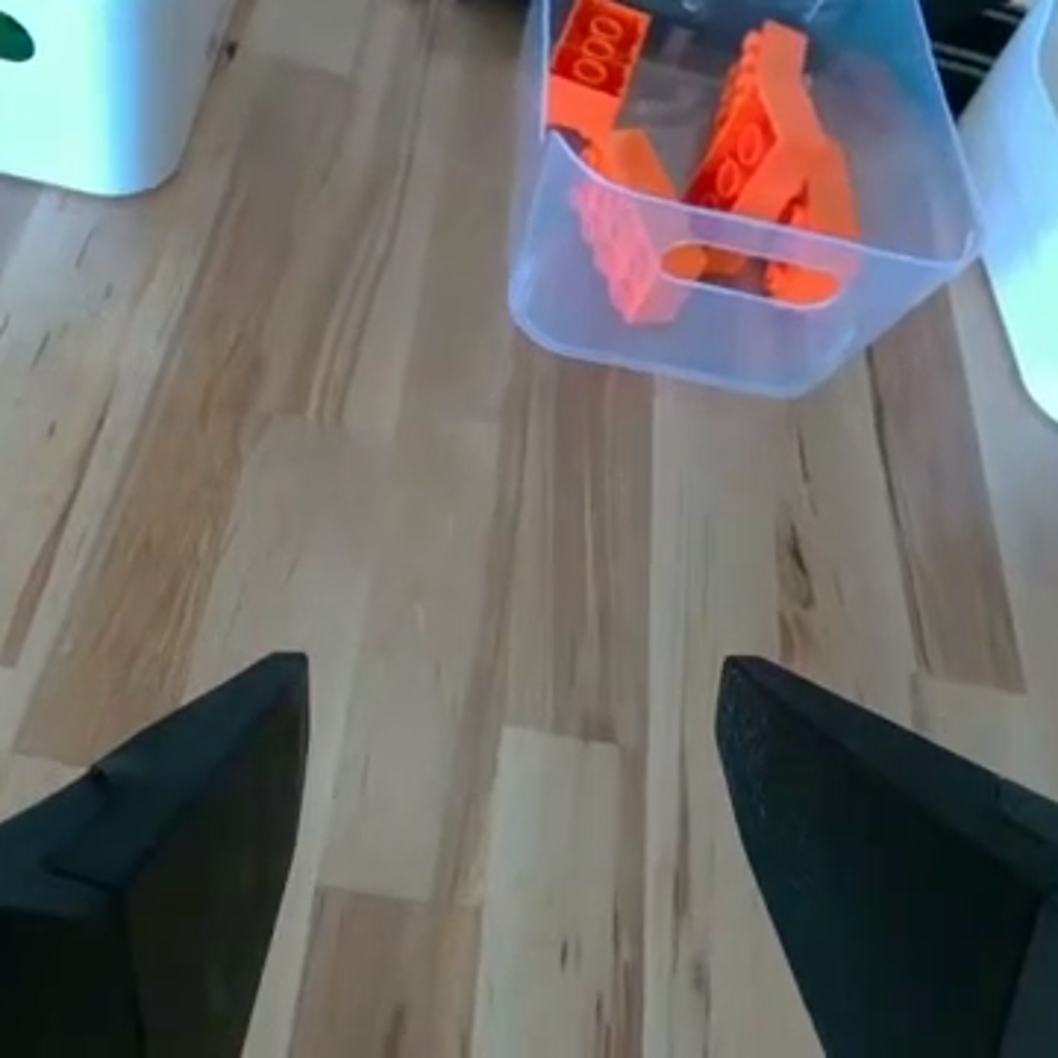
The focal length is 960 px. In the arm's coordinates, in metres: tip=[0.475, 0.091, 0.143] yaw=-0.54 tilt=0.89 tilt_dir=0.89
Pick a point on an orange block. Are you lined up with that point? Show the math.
Orange block: pixel (586, 83)
Going straight down, the gripper lands at: (378, 917)
Gap right in the picture ~ 0.065 m
Gap up in the picture ~ 0.304 m
Picture right, in the arm's axes = (cos(yaw), sin(yaw)) = (cos(-0.54), sin(-0.54)) = (0.858, -0.514)
Picture up, in the arm's axes = (-sin(yaw), cos(yaw)) = (0.514, 0.858)
Move = gap right * picture right + gap up * picture up = 0.065 * (0.858, -0.514) + 0.304 * (0.514, 0.858) = (0.212, 0.227) m
New position = tip + move = (0.475, 0.091) + (0.212, 0.227) = (0.687, 0.318) m
Length of the move = sqrt(0.212**2 + 0.227**2) = 0.311 m
Lined up (within 0.02 m)? 0.311 >= 0.02, so no
